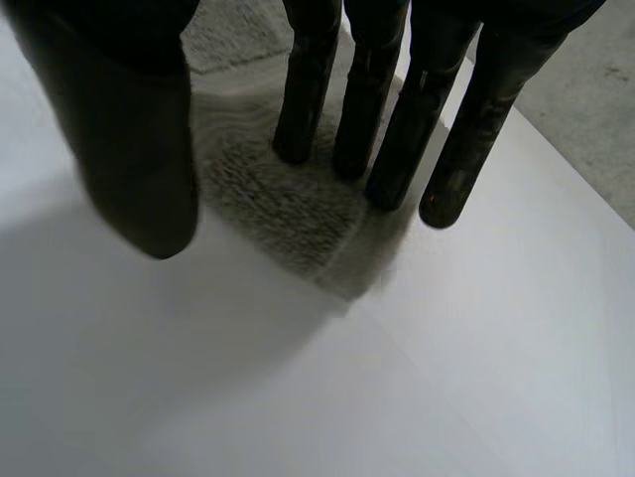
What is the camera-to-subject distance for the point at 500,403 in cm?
17.2

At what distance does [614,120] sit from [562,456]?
1.691 ft

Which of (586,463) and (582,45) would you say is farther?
(582,45)

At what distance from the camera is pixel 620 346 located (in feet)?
0.915

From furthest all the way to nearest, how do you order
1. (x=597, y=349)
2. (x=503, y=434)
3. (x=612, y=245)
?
(x=612, y=245), (x=597, y=349), (x=503, y=434)

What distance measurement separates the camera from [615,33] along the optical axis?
48.3 cm

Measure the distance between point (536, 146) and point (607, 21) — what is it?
0.172 m

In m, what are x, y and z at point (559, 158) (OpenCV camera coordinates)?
(0.338, -0.106, 0.534)

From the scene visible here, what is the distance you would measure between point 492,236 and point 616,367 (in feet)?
0.402

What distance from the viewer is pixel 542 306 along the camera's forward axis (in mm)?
238

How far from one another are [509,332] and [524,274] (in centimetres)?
6.0

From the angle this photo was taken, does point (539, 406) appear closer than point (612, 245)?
Yes

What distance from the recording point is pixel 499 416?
167 mm

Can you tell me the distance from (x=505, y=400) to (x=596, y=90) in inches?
20.45

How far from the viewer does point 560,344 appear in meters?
0.226

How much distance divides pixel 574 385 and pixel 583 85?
1.543 feet

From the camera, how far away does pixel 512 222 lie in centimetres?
28.3

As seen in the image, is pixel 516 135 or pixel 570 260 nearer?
pixel 570 260

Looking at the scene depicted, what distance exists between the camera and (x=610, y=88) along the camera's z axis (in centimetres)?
50.6

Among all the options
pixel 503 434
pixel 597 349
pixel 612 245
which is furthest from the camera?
pixel 612 245

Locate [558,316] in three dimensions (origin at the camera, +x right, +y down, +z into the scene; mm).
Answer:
(154, 51, 244)

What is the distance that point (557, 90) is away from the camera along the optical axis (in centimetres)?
53.6

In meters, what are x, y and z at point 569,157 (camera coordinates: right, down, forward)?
(0.368, -0.112, 0.559)
